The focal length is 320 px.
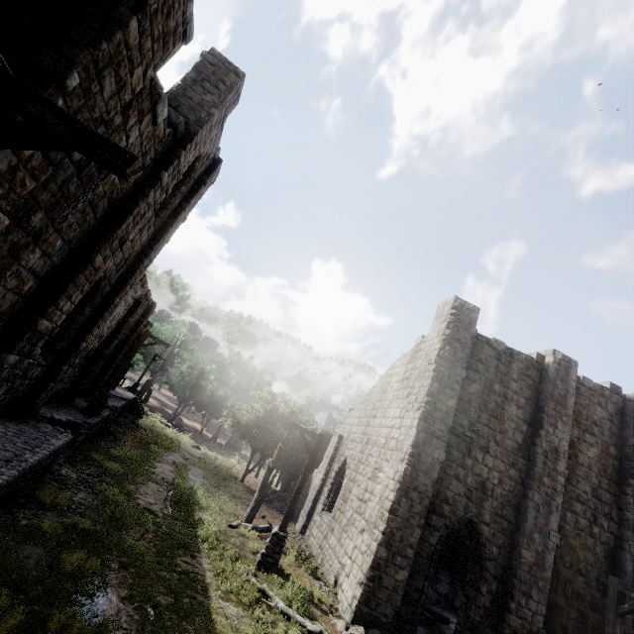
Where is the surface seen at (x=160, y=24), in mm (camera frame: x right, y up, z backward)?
(-2624, 4924, -5332)

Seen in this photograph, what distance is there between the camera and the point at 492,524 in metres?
11.6

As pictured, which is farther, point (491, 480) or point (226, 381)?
point (226, 381)

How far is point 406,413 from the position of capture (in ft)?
42.9

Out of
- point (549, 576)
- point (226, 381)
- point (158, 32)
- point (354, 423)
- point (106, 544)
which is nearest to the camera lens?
point (158, 32)

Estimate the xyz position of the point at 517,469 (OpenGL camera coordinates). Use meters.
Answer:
(7.88, -5.97, -12.45)

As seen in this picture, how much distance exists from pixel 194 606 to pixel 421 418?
865cm

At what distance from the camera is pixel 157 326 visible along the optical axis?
53.4 meters

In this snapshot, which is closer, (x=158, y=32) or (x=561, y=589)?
(x=158, y=32)

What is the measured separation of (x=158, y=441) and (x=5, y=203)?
959 inches

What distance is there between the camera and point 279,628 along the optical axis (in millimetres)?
7730

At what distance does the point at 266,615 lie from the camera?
320 inches

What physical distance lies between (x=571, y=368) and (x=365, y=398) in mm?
10510

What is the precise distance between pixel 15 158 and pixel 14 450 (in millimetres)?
7597

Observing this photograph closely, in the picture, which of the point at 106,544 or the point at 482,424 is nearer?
the point at 106,544

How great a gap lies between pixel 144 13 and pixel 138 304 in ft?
48.5

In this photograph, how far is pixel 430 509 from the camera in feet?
37.3

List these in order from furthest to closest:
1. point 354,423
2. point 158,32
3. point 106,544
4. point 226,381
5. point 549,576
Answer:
point 226,381, point 354,423, point 549,576, point 106,544, point 158,32

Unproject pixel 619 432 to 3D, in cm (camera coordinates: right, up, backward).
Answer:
(1320, -503, -1383)

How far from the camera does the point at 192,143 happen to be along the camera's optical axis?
985 cm

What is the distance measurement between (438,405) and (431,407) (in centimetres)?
31

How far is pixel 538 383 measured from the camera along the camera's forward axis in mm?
13758

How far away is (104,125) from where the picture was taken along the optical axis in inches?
235
